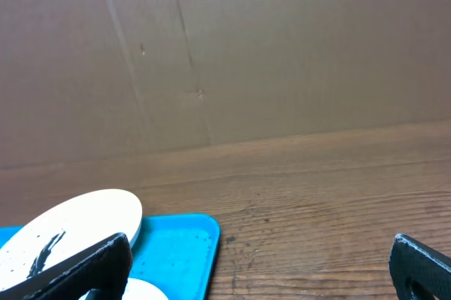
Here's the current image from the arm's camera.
[request] If the white plate seen at 100,213 is the target, which direction of camera turn would correct the aim, left or right?
[A] left
[B] right
[reply] A
[request] To slide the white plate seen at 100,213 away from the centre of the photo, which side of it should you push on, left or right?
[A] right
[B] left
[reply] A
